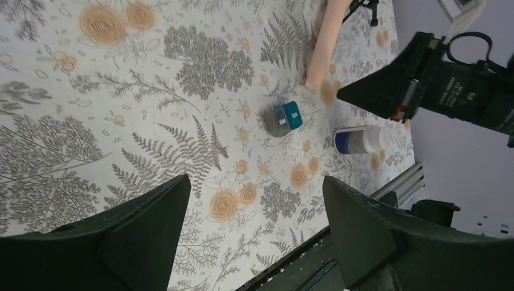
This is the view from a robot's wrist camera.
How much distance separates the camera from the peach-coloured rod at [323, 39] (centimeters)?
Its depth is about 45.0 cm.
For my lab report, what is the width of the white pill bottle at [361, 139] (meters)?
0.048 m, roughly.
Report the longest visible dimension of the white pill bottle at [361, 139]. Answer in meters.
close to 0.094 m
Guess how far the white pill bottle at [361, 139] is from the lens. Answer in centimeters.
Roughly 44.7 cm.
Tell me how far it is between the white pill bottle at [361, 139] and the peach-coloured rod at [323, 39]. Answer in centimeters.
That's roughly 18.5 cm.
